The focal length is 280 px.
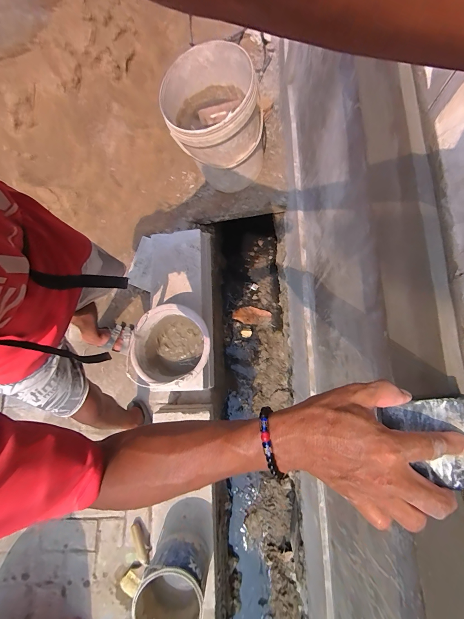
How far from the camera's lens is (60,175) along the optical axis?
1.250m

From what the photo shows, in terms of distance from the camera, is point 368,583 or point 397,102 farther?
point 368,583

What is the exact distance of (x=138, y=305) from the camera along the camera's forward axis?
1.220 meters

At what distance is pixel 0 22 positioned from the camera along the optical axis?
1376mm

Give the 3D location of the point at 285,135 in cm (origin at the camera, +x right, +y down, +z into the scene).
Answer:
(21.3, -68.9, 113.4)

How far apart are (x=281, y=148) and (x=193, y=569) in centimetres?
141.8

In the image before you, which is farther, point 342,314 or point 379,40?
point 342,314

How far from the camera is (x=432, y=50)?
10.6 cm

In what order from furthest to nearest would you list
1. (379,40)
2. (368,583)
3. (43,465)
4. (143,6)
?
(143,6), (368,583), (43,465), (379,40)

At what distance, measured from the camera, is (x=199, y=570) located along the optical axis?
71.1 cm

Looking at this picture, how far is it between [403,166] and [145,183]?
112.2 centimetres

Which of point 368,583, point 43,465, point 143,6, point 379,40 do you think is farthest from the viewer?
point 143,6

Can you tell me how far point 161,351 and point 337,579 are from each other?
0.760 meters

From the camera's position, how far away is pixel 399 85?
0.357 m

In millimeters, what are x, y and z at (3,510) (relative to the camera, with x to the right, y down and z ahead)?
(-185, 163, 222)

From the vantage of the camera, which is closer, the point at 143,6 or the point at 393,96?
the point at 393,96

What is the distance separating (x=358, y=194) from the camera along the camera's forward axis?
0.515m

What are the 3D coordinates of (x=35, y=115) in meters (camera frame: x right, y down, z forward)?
(-0.805, -0.795, 1.186)

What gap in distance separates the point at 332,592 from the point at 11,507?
81.5cm

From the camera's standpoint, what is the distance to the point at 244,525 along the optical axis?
124.4 centimetres

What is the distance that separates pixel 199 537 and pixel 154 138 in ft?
4.885

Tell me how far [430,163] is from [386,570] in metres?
0.574

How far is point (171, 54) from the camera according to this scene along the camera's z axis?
1190mm
